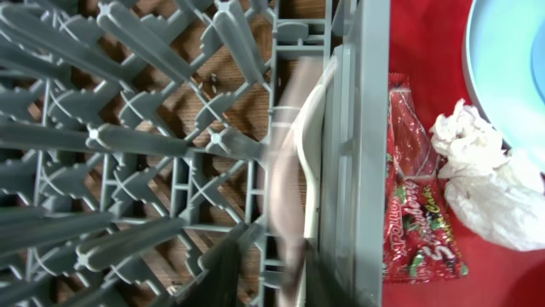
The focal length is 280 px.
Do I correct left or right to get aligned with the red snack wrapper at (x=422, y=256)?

right

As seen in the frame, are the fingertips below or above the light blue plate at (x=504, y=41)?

below

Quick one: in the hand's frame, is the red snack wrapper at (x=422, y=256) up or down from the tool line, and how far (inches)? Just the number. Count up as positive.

-2.4

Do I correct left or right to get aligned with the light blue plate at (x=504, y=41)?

right

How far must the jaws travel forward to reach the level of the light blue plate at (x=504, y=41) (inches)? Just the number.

4.8

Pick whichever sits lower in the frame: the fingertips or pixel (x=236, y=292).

pixel (x=236, y=292)

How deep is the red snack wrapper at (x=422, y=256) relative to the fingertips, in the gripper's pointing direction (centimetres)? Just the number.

5.6

